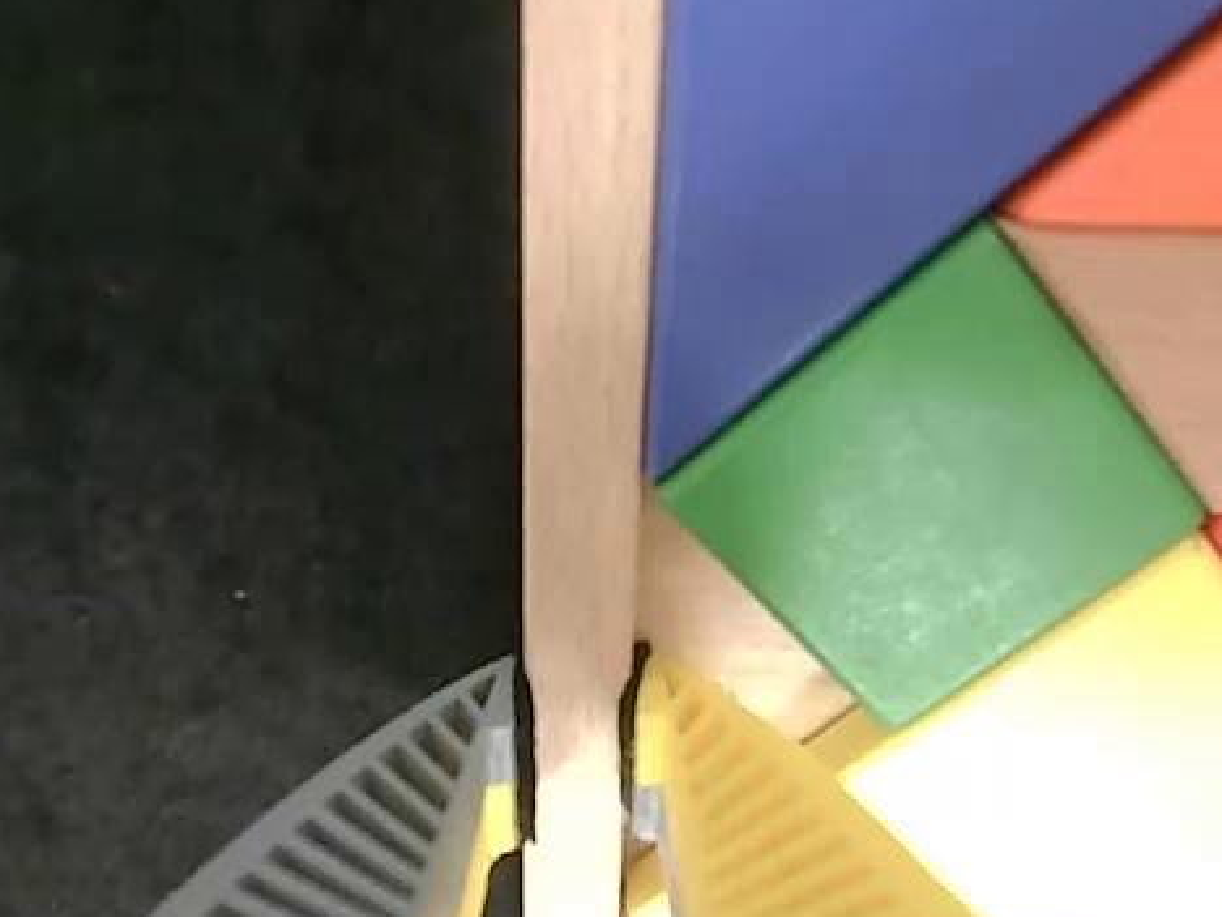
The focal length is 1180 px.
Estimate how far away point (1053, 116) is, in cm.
9.1
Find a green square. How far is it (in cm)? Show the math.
Position in the image: (925, 489)
Edges: (783, 620), (1097, 369)
Span in the image = √((1097 − 783)² + (620 − 369)²) = 402 px
True span ≈ 3.4 cm
Depth = focal length × true span ÷ span in the image = 1180 × 3.4 ÷ 402 = 10.0 cm
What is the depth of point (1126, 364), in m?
0.099
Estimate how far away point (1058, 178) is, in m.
0.093
